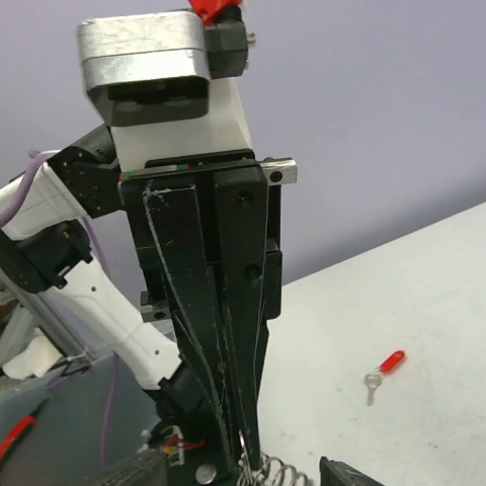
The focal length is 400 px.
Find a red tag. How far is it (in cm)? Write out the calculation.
Pixel: (392, 360)
Opposite edges: (381, 372), (404, 352)
Apparent span = √((404 − 381)² + (372 − 352)²) = 30 px
Real span ≈ 4.5 cm
Depth = focal length × real span / apparent span = 400 × 4.5 / 30 = 60.0 cm
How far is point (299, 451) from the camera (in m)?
0.531
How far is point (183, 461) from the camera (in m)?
0.569
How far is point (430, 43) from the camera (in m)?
0.674
